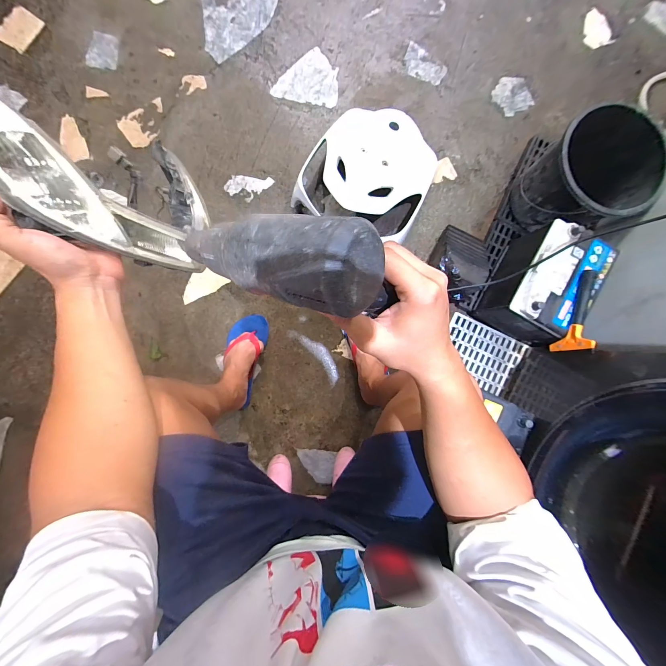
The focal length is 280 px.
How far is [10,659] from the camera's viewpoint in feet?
0.55

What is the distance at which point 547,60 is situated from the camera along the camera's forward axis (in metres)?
0.87

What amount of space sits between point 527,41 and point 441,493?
1298mm

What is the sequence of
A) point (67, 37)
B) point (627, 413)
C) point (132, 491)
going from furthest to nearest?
point (67, 37)
point (627, 413)
point (132, 491)

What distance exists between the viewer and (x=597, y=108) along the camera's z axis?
61.8 cm

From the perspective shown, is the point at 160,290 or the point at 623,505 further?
the point at 160,290

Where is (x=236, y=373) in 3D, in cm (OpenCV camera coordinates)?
(-25.9, 10.9, 75.1)

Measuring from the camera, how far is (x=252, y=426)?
2.773 feet

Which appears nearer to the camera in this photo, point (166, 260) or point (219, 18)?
point (166, 260)

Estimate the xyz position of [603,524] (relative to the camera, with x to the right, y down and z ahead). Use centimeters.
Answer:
(52.5, 37.2, 54.3)

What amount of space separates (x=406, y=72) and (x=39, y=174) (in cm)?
100.5

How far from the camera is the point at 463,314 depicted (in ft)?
2.82

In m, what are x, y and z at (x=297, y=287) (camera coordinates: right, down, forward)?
(-0.025, -0.032, 0.196)

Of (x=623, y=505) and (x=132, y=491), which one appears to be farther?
(x=623, y=505)

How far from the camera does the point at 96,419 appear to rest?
28.4cm

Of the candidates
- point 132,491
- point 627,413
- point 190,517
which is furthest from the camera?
point 627,413

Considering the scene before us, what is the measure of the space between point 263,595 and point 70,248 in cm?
41.5

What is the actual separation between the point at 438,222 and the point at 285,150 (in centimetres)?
52.3

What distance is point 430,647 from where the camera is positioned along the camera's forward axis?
22.2cm

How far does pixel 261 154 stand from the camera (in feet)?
2.79

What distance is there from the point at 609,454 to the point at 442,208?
732 millimetres

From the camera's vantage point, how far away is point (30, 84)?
808 millimetres

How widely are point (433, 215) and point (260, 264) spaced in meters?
0.83
